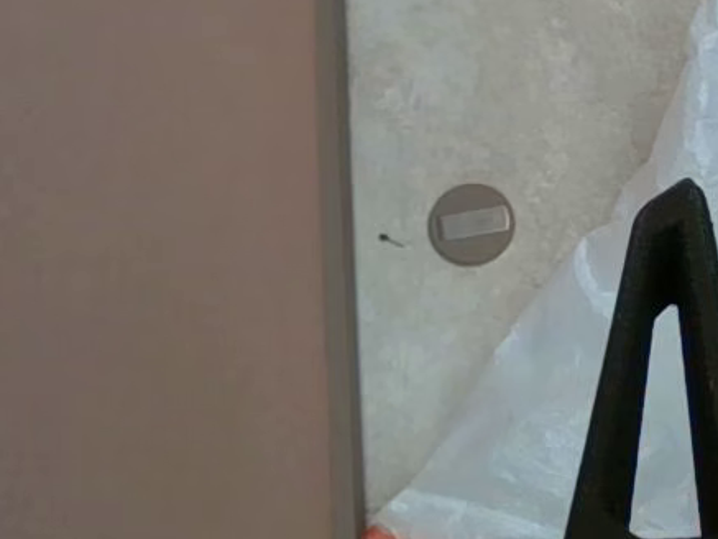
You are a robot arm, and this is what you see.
**Question:** What depth would a depth sensor at the camera report for the spot at pixel (163,53)? (in centimetres) Digits only.
**Answer:** 48.9

**Question:** What depth would a depth sensor at the camera report for the spot at pixel (214,401)? (in centimetres) Digits only.
**Answer:** 49.6

**Question:** What depth would a depth sensor at the camera report for the spot at pixel (566,143)? (in centimetres) Digits only.
**Answer:** 73.3

**Question:** What depth would a depth sensor at the camera report for the spot at pixel (424,375)? (in centimetres) Digits only.
**Answer:** 70.0

**Question:** What depth would a depth sensor at the camera report for the spot at pixel (234,529)? (in centimetres) Digits only.
**Answer:** 50.0

